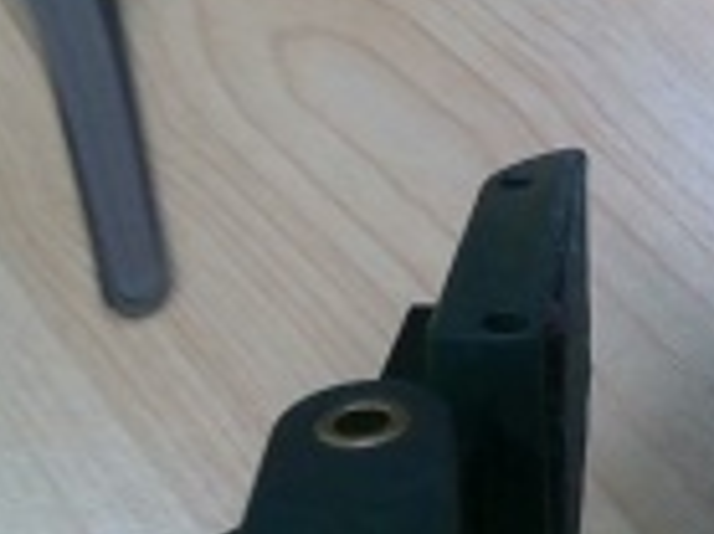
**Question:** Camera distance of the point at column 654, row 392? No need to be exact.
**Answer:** Around 12 cm.

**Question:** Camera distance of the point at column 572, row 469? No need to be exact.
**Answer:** Around 8 cm.

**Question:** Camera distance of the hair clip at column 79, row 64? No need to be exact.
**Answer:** Around 17 cm.

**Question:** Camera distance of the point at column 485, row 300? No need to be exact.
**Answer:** Around 8 cm.

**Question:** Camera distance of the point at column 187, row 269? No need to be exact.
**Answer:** Around 15 cm.

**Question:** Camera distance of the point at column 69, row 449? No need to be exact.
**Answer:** Around 14 cm.

